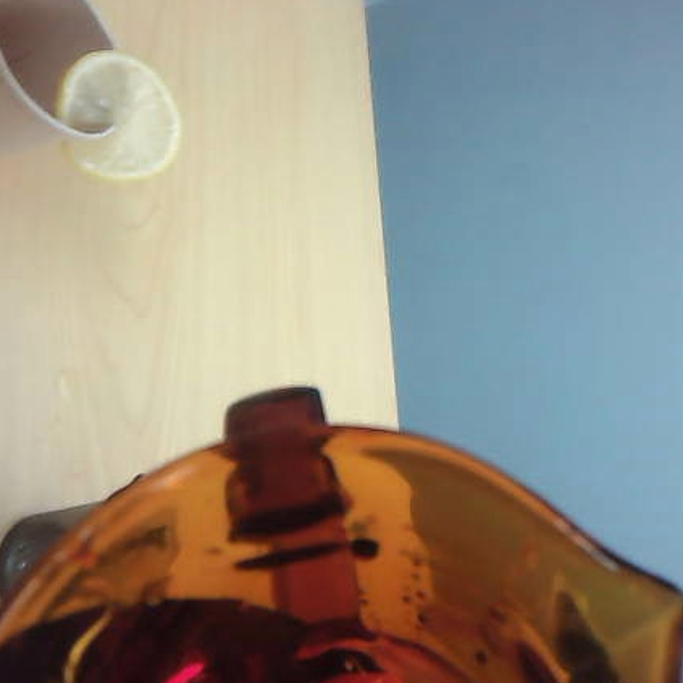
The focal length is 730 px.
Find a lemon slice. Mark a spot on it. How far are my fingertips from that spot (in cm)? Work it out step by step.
Where the fingertips would meet: at (350, 601), depth: about 9.6 cm
Lemon slice: at (110, 91), depth: about 32.6 cm
Ahead = object depth - fingertip depth = 32.6 - 9.6 = 23.0 cm
Right of the fingertips: about -12.8 cm
Down from the fingertips: about -13.6 cm
Distance = sqrt(ahead^2 + right^2 + down^2) = sqrt(23.0^2 + (-12.8)^2 + (-13.6)^2) = 29.6 cm
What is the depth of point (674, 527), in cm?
146.7
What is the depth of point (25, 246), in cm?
38.3
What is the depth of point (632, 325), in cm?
165.3
